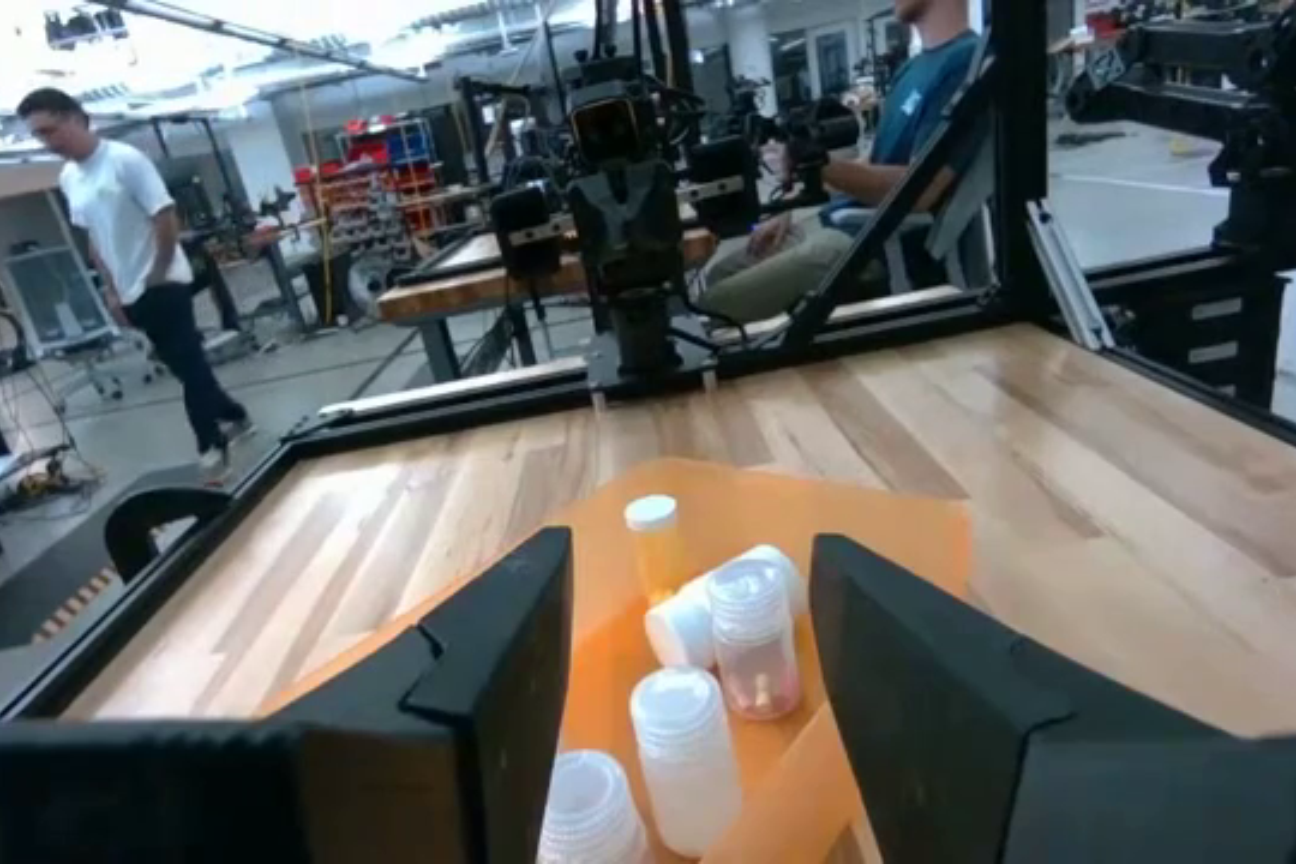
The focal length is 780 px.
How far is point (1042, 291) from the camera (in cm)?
74.5
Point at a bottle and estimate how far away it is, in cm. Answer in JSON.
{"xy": [687, 757], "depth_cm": 27.2}
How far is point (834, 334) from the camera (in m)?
0.794
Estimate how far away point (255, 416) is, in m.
3.860
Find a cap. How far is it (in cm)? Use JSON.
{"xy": [651, 512], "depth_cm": 40.2}
